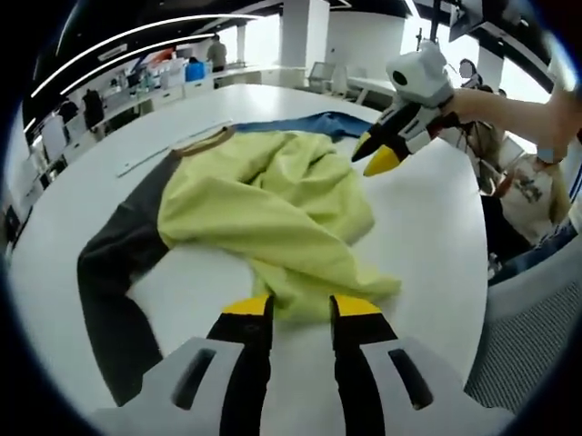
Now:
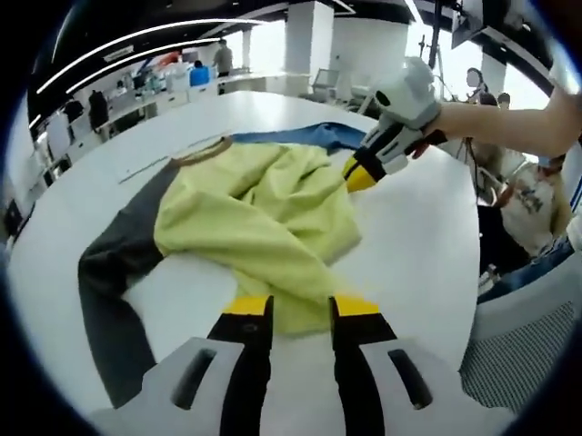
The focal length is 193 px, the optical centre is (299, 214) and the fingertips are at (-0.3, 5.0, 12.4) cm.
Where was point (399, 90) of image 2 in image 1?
[415, 70]
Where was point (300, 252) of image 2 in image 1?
[320, 234]
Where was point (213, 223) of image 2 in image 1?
[222, 210]
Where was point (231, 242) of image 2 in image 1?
[243, 229]
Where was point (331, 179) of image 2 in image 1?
[340, 165]
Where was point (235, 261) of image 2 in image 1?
[249, 248]
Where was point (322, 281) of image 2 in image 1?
[345, 263]
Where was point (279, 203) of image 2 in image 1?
[291, 187]
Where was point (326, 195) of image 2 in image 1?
[338, 180]
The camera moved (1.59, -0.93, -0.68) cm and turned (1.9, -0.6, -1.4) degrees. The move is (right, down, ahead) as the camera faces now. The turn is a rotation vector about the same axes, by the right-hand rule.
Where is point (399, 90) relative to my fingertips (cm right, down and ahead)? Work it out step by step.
Same point in image 1: (415, 70)
Lens distortion: too large to triangulate
Depth ≈ 15.8 cm
Right of the camera ≈ 11.0 cm
Down from the camera ≈ -13.6 cm
From the fingertips = (right, down, depth) - fingertips = (11.0, -13.6, 15.8) - (-0.3, 5.0, 12.4) = (11.3, -18.6, 3.4) cm
If I closed now, would that point be between the fingertips? no
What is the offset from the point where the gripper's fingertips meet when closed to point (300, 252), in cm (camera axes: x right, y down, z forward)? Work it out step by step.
Same point in image 1: (320, 234)
Lens distortion: small
Without the rotation = (320, 234) rotated by (-1.9, 0.6, 1.4) degrees = (322, 241)
Parallax in x = 322 - 300 = 22 px
Pixels from centre = 322 - 299 = 23 px
Depth = (focal length × move right - pixels from centre × move ahead) / parallax = (193 × 1.59 - 23 × (-0.68)) / 22 = (306.87 - (-15.64)) / 22 = 322.51 / 22 = 14.7 cm
Right of the camera = (x - centre x) × depth / focal length = (300 - 299) × 14.7 / 193 = 0.1 cm
Down from the camera = (y - centre y) × depth / focal length = (252 - 214) × 14.7 / 193 = 2.9 cm
From the fingertips = (right, down, depth) - fingertips = (0.1, 2.9, 14.7) - (-0.3, 5.0, 12.4) = (0.4, -2.1, 2.3) cm
If I closed now, would that point be between the fingertips? no
